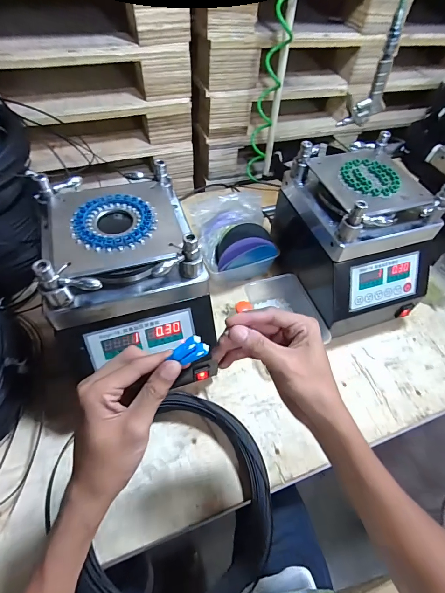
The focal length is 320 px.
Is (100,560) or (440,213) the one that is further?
(440,213)

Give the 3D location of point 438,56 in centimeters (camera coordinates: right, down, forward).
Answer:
(75.3, -83.8, 107.3)

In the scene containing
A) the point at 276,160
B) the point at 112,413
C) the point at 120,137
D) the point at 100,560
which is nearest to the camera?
the point at 112,413

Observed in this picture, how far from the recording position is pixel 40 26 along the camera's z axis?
32.67 inches

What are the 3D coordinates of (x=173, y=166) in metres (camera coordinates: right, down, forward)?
(-0.148, -0.399, 0.977)

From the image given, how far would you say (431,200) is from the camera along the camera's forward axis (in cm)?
51.9

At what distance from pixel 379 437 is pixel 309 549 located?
0.222 metres

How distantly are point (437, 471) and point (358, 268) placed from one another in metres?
1.217

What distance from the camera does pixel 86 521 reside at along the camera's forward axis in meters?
0.266

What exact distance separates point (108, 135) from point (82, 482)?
2.928ft

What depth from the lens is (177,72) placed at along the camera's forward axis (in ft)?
2.537

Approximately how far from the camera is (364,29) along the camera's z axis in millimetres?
815

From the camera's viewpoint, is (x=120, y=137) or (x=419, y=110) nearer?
(x=120, y=137)

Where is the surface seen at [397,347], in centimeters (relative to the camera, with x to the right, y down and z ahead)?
(37.2, 10.7, 67.6)

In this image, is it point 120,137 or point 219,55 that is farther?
point 120,137

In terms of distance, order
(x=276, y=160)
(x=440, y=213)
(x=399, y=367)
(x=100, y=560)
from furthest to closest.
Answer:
(x=276, y=160) > (x=399, y=367) > (x=440, y=213) > (x=100, y=560)

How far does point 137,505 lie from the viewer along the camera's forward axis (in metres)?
0.494

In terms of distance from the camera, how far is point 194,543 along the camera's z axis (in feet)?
3.539

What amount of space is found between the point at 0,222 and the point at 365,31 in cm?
99.1

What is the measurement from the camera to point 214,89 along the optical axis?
2.689 feet

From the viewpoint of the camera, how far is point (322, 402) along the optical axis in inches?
12.08

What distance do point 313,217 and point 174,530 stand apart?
0.545m

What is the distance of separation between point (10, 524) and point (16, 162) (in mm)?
590
